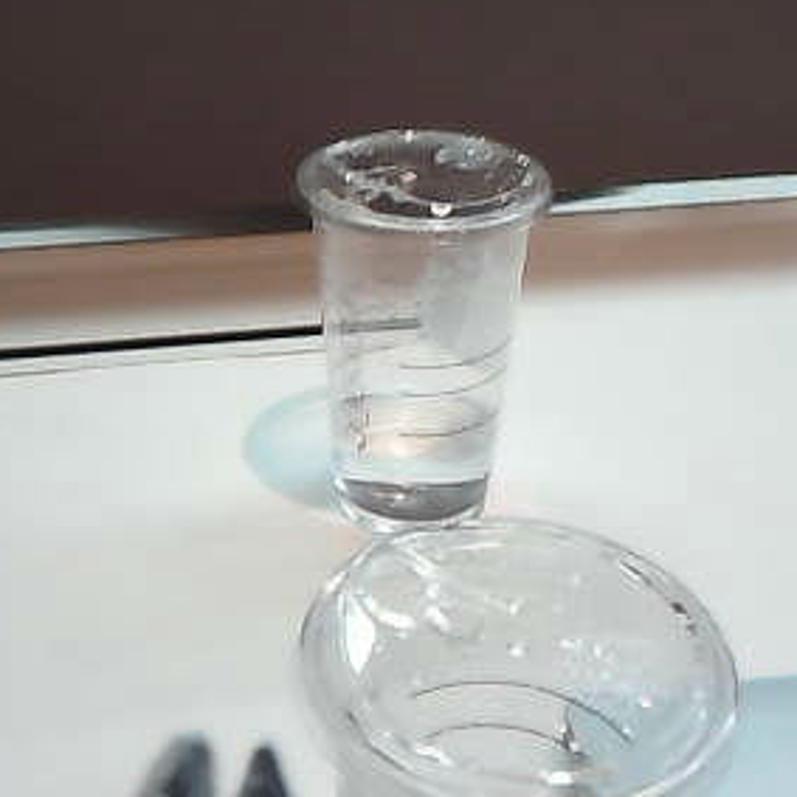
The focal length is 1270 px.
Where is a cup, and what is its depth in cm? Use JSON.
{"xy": [525, 694], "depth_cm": 27.1}
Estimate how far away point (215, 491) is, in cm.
54.5
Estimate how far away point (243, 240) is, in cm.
77.9
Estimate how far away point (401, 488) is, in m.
0.522
